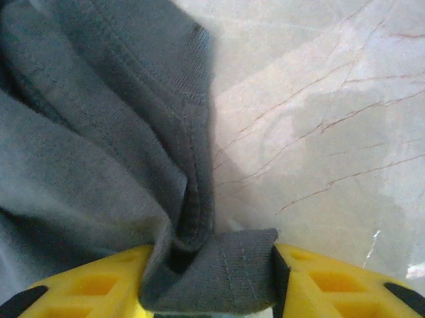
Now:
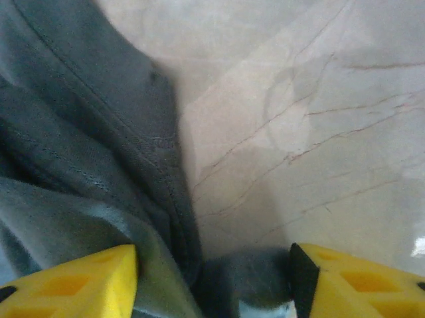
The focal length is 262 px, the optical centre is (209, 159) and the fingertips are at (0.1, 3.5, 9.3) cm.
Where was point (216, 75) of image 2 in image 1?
[257, 38]
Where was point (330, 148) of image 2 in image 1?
[368, 116]
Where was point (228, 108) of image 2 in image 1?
[265, 72]
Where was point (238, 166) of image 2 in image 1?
[268, 132]
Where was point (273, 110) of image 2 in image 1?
[312, 75]
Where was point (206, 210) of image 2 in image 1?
[226, 177]
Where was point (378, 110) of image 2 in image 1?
[421, 79]
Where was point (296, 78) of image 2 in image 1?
[340, 44]
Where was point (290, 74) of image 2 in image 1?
[335, 40]
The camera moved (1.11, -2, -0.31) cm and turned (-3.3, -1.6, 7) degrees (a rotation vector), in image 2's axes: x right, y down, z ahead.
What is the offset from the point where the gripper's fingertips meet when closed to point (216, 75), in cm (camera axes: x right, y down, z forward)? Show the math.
In image 1: (257, 38)
Lens distortion: small
Without the rotation = (257, 38) rotated by (3.3, 1.6, -7) degrees = (250, 13)
Shift in y = 13 − 75 = -62 px
Pixels from centre = 13 − 159 = -146 px
Depth = (focal length × move down − pixels from centre × move ahead) ÷ shift = (262 × (-2) − (-146) × (-0.31)) ÷ (-62) = (-524 − 45.26) ÷ (-62) = -569.26 ÷ (-62) = 9.2 cm
Right of the camera = (x − centre x) × depth ÷ focal length = (216 − 209) × 9.2 ÷ 262 = 0.2 cm
Down from the camera = (y − centre y) × depth ÷ focal length = (75 − 159) × 9.2 ÷ 262 = -2.9 cm
Offset = (right, down, depth) − fingertips = (0.2, -2.9, 9.2) − (0.1, 3.5, 9.3) = (0.1, -6.4, -0.1) cm
If I closed now, would that point be between the fingertips? no
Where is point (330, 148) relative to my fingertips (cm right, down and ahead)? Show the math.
In image 1: (368, 116)
Lens distortion: small
Without the rotation = (368, 116) rotated by (3.3, 1.6, -7) degrees = (373, 79)
Shift in y = 79 − 148 = -69 px
Pixels from centre = 79 − 159 = -80 px
Depth = (focal length × move down − pixels from centre × move ahead) ÷ shift = (262 × (-2) − (-80) × (-0.31)) ÷ (-69) = (-524 − 24.8) ÷ (-69) = -548.8 ÷ (-69) = 8.0 cm
Right of the camera = (x − centre x) × depth ÷ focal length = (330 − 209) × 8.0 ÷ 262 = 3.7 cm
Down from the camera = (y − centre y) × depth ÷ focal length = (148 − 159) × 8.0 ÷ 262 = -0.3 cm
Offset = (right, down, depth) − fingertips = (3.7, -0.3, 8.0) − (0.1, 3.5, 9.3) = (3.6, -3.8, -1.3) cm
If I closed now, would that point be between the fingertips? no
